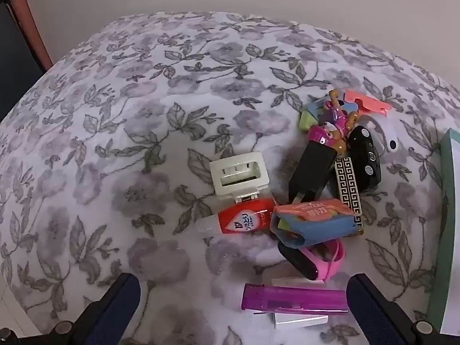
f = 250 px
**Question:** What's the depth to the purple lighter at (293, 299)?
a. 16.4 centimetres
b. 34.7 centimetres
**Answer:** a

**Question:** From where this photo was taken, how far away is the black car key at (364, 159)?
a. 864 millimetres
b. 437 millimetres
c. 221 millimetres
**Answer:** c

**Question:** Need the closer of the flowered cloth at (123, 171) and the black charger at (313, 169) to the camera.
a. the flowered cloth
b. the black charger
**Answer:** b

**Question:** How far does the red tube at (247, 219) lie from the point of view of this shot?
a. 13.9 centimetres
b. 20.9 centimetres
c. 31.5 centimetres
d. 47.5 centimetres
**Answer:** b

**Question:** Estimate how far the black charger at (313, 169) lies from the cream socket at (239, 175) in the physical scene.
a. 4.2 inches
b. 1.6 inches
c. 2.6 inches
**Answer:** c

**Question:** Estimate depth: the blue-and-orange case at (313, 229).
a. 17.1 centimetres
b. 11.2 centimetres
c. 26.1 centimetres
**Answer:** a

